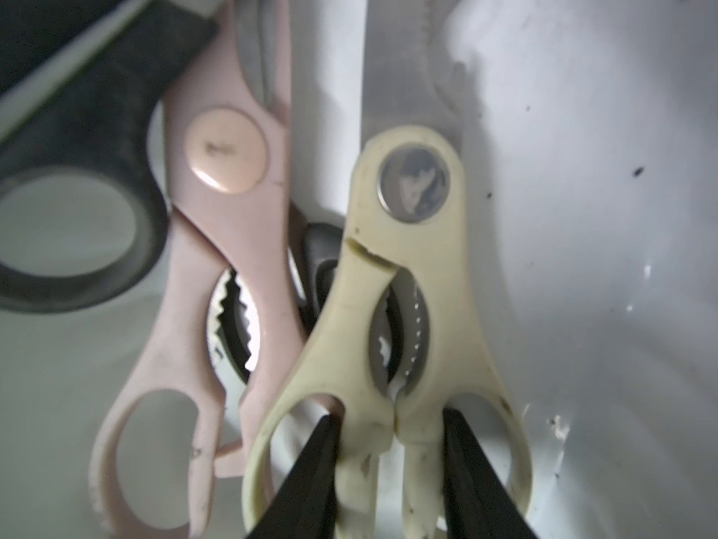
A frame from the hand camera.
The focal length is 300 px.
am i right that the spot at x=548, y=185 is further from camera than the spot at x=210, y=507 No
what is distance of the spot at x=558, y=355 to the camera The spot at x=558, y=355 sits about 8.0 centimeters away.
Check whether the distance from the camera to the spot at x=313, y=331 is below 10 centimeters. Yes
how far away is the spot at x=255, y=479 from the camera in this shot Its depth is about 8.6 centimeters.
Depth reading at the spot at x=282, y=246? I'd say 7.9 centimeters.
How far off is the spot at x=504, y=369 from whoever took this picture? It's about 8.6 centimeters away.
